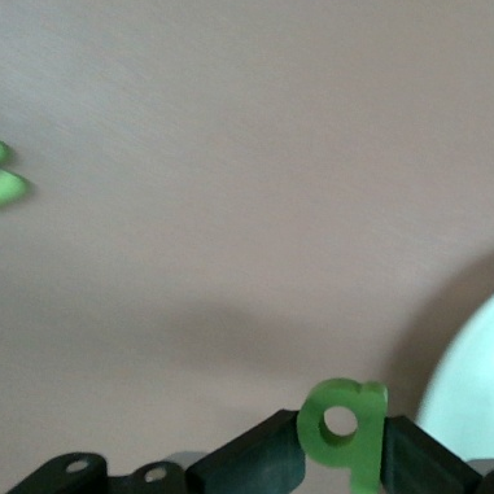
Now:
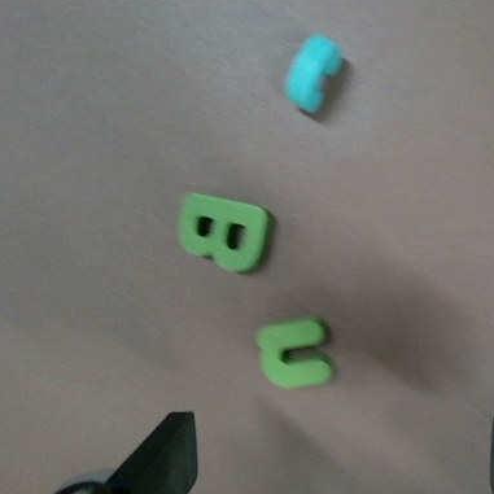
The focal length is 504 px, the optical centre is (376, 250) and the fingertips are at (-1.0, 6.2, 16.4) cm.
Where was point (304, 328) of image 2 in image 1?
out of view
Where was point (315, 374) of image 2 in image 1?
[5, 186]
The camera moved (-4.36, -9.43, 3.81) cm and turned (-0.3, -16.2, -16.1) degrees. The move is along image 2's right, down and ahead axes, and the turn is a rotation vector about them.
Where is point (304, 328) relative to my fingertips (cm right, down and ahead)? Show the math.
Same point in image 1: out of view, so can't triangulate
Depth ≈ 18.1 cm
Right of the camera = (x - centre x) · depth / focal length = (304 - 376) · 18.1 / 504 = -2.6 cm
Down from the camera = (y - centre y) · depth / focal length = (328 - 250) · 18.1 / 504 = 2.8 cm
From the fingertips = (right, down, depth) - fingertips = (-2.6, 2.8, 18.1) - (-1.0, 6.2, 16.4) = (-1.6, -3.4, 1.7) cm
Is that point where the fingertips would close? no
